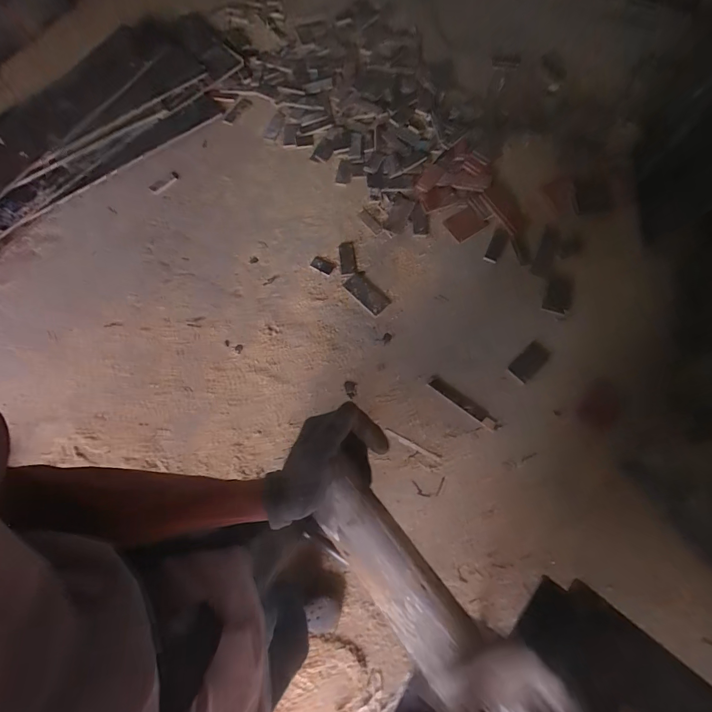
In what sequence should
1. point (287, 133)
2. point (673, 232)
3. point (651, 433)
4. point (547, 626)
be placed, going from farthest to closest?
point (287, 133)
point (673, 232)
point (651, 433)
point (547, 626)

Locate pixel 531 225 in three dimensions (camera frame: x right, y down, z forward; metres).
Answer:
(0.806, -0.600, 1.732)

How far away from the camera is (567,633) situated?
2.168 feet

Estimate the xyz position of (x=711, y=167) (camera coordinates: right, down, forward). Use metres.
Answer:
(1.449, -0.768, 1.535)

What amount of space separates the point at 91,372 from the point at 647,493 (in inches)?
87.38

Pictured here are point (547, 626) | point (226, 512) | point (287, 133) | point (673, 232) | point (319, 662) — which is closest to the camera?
point (226, 512)

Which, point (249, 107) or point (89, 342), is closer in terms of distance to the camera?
point (89, 342)

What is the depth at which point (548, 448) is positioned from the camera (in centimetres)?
141.7

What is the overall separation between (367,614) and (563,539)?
73.1 cm

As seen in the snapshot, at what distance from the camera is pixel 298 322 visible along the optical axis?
1.63m

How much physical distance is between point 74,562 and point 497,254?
5.897 feet

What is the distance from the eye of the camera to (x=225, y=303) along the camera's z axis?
1.67 m

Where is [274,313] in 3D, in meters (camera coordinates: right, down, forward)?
(-0.356, -0.186, 1.645)

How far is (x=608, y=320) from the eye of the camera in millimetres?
1618

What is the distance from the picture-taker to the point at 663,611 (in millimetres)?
1256

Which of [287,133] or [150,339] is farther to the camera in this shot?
[287,133]

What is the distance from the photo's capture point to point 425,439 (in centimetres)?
144.8

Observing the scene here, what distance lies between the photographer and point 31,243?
1782mm

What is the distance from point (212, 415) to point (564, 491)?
136.4 cm

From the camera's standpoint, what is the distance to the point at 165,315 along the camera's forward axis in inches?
64.34

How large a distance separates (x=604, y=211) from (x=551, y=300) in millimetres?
541

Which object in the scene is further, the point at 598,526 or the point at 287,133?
the point at 287,133

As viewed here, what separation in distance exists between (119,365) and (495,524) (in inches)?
64.30
